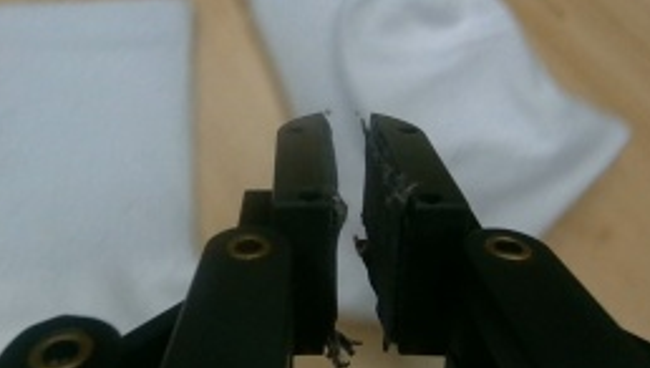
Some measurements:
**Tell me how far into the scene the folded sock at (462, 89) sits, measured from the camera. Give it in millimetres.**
206 millimetres

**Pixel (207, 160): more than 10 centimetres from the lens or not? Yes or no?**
Yes

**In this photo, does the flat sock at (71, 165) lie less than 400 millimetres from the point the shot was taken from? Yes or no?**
Yes

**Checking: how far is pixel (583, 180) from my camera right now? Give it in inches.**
7.9 inches

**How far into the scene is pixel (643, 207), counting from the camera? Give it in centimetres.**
20.3 centimetres

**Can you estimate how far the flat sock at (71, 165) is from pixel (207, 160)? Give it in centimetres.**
4.3 centimetres

